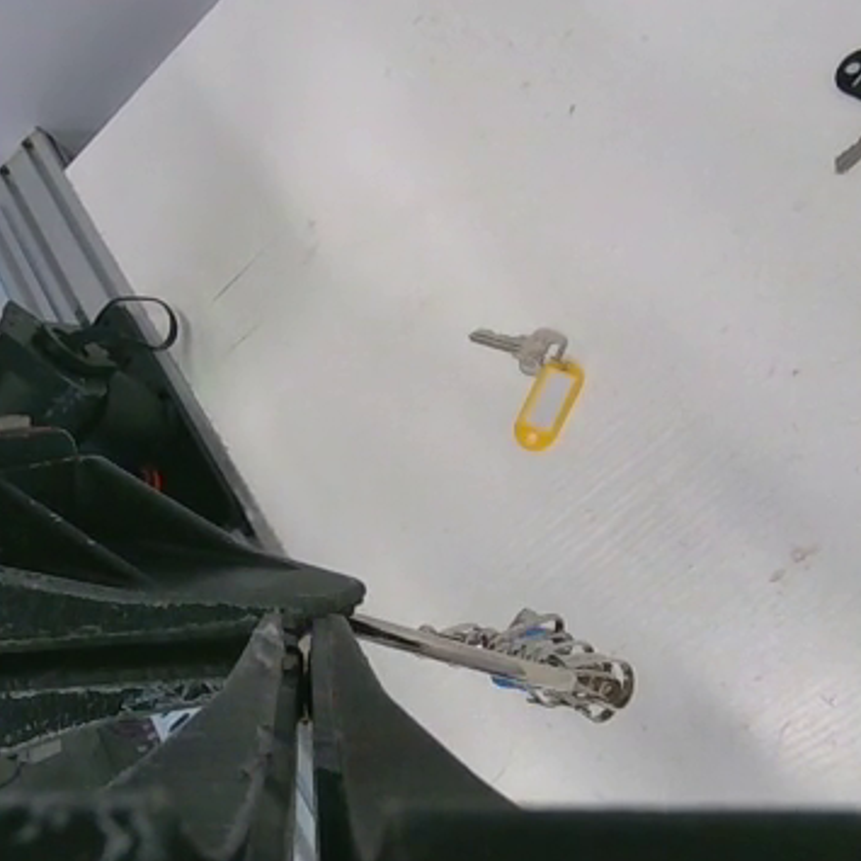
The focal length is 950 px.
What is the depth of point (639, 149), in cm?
48.0
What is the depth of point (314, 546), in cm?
52.5
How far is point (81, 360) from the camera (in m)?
0.504
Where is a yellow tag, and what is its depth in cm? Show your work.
Pixel: (559, 381)
Endpoints: (526, 449), (569, 362)
Size in pixels = √((569 - 526)² + (449 - 362)²) = 97 px
Physical size ≈ 4.9 cm
Distance from the camera = focal length · physical size / size in pixels = 950 · 4.9 / 97 = 48.0 cm
